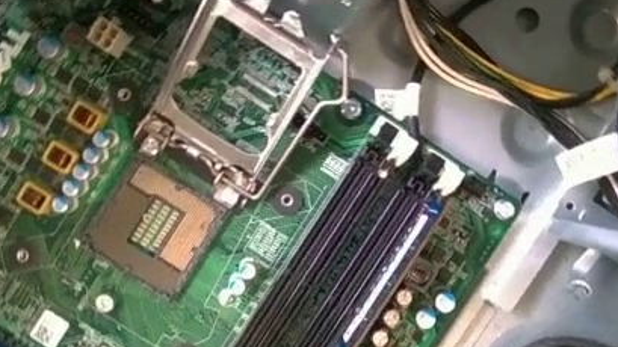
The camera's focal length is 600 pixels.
If this photo were rotated 90 degrees clockwise, would the square processor socket at pixel [154, 228] end up nearer the bottom or top?
Answer: top
For someone standing behind the camera and looking the same way, is the square processor socket at pixel [154, 228] to their left or right?
Answer: left
